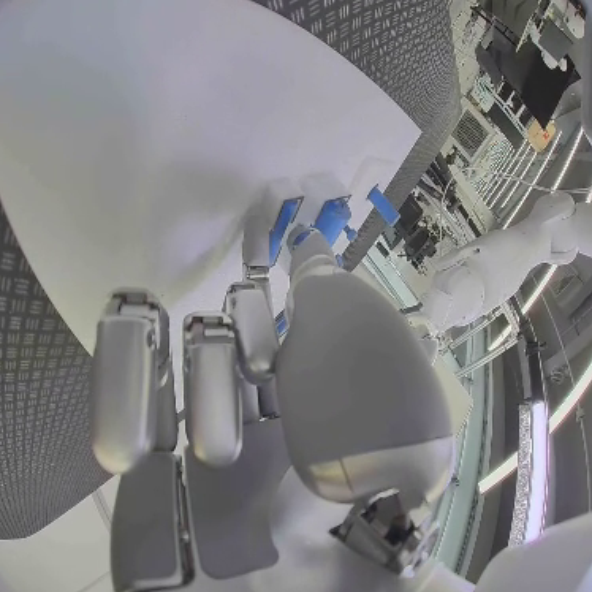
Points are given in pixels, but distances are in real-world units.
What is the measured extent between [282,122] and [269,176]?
0.082 feet

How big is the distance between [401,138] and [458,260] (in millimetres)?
236

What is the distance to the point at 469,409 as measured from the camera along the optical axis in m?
1.000

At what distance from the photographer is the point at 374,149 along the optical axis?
6.76 inches

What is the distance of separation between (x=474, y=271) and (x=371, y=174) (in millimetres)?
257

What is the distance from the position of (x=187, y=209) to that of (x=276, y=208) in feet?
0.154

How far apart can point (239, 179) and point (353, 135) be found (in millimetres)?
93

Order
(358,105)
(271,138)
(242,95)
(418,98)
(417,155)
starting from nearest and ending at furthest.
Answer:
1. (242,95)
2. (271,138)
3. (358,105)
4. (418,98)
5. (417,155)

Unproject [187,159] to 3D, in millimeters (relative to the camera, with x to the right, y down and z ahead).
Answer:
(-39, -40, 65)

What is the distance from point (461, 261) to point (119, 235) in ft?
1.472

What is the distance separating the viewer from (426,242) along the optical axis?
5.321 feet

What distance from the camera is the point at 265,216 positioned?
0.118 m

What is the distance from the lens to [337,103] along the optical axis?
9.9 centimetres

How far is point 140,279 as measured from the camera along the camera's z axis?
0.084 m

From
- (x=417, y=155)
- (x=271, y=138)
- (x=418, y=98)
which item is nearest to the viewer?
(x=271, y=138)

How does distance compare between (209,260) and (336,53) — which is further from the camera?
(209,260)

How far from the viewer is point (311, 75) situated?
0.075 m

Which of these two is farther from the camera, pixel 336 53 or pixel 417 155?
pixel 417 155

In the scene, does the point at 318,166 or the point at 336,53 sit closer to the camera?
the point at 336,53

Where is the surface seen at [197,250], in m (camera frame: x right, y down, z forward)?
(-0.051, -0.019, 0.102)

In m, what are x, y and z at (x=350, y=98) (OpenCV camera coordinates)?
(0.033, -0.093, 0.103)

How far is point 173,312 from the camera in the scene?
0.399ft

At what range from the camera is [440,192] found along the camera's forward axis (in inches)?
24.94
